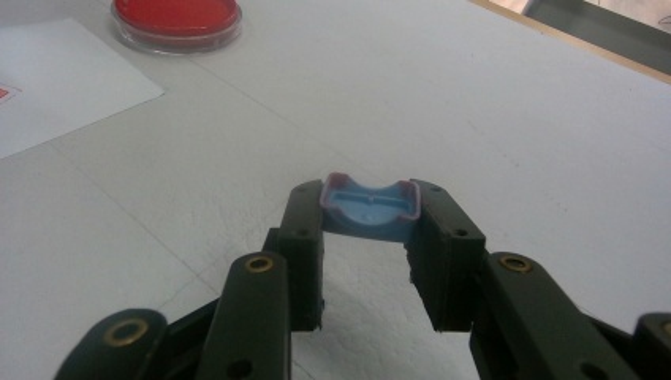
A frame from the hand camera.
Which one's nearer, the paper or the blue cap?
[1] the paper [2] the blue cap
2

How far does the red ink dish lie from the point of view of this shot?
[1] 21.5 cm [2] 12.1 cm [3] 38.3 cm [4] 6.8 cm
1

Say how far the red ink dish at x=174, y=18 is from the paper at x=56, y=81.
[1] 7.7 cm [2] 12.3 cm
1

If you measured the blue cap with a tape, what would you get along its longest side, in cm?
2.3 cm.

